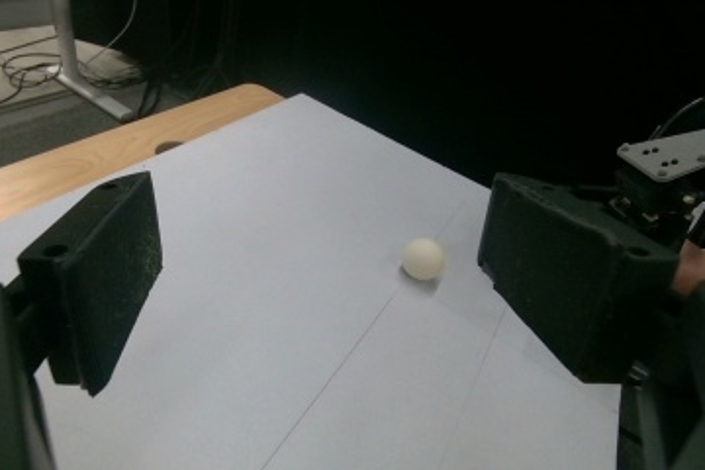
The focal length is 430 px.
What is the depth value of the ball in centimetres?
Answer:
39.4 centimeters
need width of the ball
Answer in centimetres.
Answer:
3.9 centimeters
